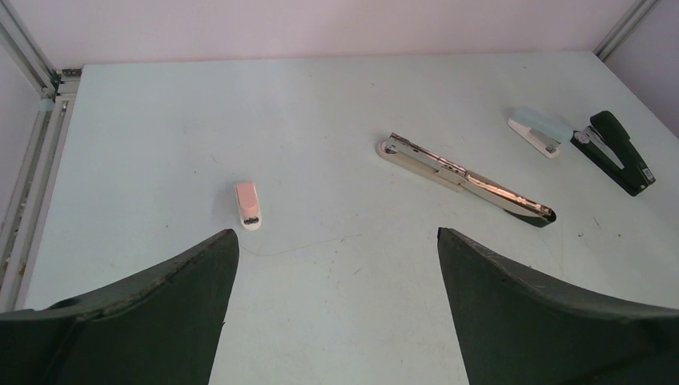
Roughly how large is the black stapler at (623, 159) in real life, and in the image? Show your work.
True size ≈ 13.3 cm
Edge pixels: (590, 126), (648, 185)
Size in pixels = sqrt((648 - 590)^2 + (185 - 126)^2) = 83 px
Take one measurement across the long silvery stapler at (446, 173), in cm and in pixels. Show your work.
True size ≈ 27.7 cm
Edge pixels: (382, 142), (550, 223)
Size in pixels = sqrt((550 - 382)^2 + (223 - 142)^2) = 187 px
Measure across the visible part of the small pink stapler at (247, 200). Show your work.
True size ≈ 6.4 cm
Edge pixels: (244, 182), (252, 230)
Size in pixels = sqrt((252 - 244)^2 + (230 - 182)^2) = 49 px
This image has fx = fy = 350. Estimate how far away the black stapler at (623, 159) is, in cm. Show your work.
Distance from the camera = focal length * true size / size in pixels = 350 * 13.3 / 83 = 56.1 cm
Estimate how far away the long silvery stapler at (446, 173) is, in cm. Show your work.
Distance from the camera = focal length * true size / size in pixels = 350 * 27.7 / 187 = 51.8 cm
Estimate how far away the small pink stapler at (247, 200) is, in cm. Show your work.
Distance from the camera = focal length * true size / size in pixels = 350 * 6.4 / 49 = 45.7 cm
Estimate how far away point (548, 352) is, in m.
0.070
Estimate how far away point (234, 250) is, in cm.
14.3
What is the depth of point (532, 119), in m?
0.604
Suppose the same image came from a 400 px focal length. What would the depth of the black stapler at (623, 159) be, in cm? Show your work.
Distance from the camera = focal length * true size / size in pixels = 400 * 13.3 / 83 = 64.1 cm
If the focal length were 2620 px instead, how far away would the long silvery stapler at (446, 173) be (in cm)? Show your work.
Distance from the camera = focal length * true size / size in pixels = 2620 * 27.7 / 187 = 388.1 cm
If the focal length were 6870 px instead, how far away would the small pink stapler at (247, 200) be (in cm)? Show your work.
Distance from the camera = focal length * true size / size in pixels = 6870 * 6.4 / 49 = 897.3 cm
